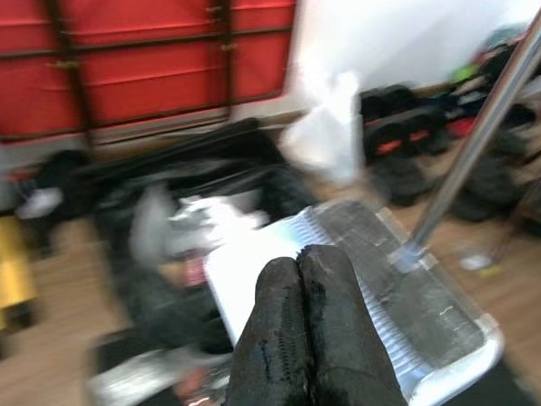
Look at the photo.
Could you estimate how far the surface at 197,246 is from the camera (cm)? 84.0 centimeters.
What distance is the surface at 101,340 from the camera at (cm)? 85.6 centimeters.
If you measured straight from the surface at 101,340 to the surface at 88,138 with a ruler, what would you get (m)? 0.506 meters.
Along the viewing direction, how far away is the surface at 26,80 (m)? 0.870 meters.
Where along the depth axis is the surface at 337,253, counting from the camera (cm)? 9.2 centimeters.
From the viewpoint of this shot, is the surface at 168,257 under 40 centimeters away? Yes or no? No.
